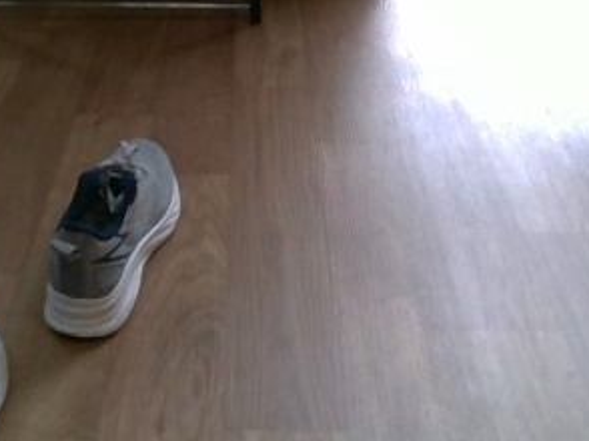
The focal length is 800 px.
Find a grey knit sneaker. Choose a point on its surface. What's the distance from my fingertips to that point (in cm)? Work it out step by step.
Where the fingertips would meet: at (293, 311), depth ≈ 10.0 cm
Grey knit sneaker: at (125, 207), depth ≈ 72.6 cm
Forward = object depth - fingertip depth = 72.6 - 10.0 = 62.6 cm
Right of the fingertips ≈ -10.4 cm
Down from the fingertips ≈ 4.6 cm
Distance = √(forward² + right² + down²) = √(62.6² + (-10.4)² + 4.6²) = 63.6 cm
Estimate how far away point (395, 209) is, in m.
0.887
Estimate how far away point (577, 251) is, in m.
0.832
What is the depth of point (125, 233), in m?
0.726
